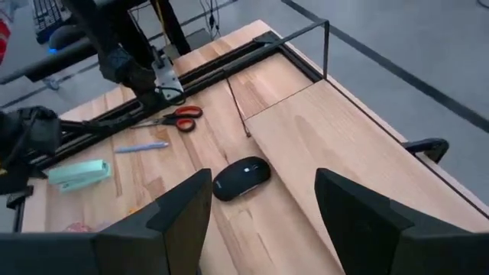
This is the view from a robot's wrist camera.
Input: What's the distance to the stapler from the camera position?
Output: approx. 53.8 cm
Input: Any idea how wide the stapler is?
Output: approx. 5.9 cm
